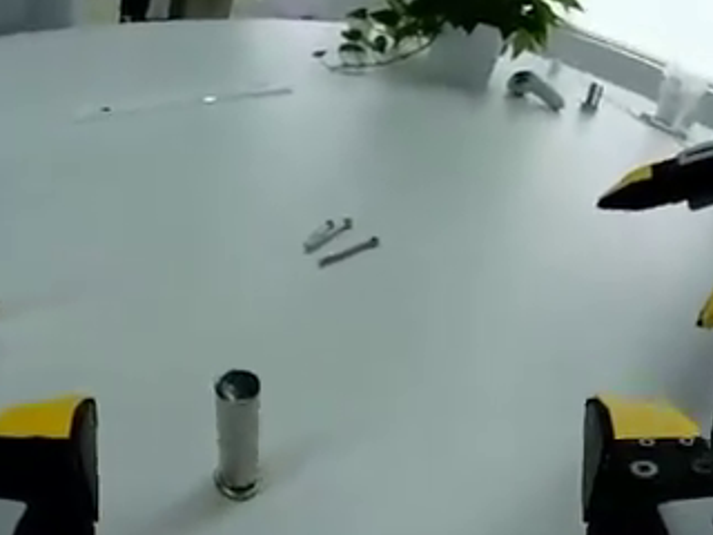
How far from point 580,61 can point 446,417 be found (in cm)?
240.9

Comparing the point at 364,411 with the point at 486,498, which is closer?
the point at 486,498

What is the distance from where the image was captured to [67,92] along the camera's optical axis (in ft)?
1.525

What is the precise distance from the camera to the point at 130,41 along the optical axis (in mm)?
721

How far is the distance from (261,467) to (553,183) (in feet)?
1.469

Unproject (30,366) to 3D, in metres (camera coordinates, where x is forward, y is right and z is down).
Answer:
(0.180, -0.150, 0.052)

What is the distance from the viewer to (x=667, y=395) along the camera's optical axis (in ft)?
0.799

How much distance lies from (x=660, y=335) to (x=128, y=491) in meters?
0.339

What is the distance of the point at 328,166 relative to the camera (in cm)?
41.8

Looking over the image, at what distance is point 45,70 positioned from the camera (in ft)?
1.721

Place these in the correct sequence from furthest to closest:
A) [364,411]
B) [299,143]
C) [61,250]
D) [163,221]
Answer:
[299,143] → [163,221] → [61,250] → [364,411]

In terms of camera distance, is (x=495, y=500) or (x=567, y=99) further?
(x=567, y=99)

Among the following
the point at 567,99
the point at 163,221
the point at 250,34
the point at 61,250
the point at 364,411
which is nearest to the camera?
the point at 364,411

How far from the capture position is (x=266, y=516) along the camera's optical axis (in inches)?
6.26

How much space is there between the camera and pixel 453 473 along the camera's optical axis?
189 mm

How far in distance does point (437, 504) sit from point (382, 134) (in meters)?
0.420

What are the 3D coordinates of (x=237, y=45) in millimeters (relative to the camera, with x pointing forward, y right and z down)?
(797, -224, -413)

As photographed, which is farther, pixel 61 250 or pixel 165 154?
pixel 165 154

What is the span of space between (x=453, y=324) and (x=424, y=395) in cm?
6.2

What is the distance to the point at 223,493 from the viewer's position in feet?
0.531

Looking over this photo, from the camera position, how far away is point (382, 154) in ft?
1.527

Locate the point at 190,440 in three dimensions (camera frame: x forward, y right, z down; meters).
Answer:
(0.178, -0.067, 0.073)

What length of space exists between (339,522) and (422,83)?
0.759 meters
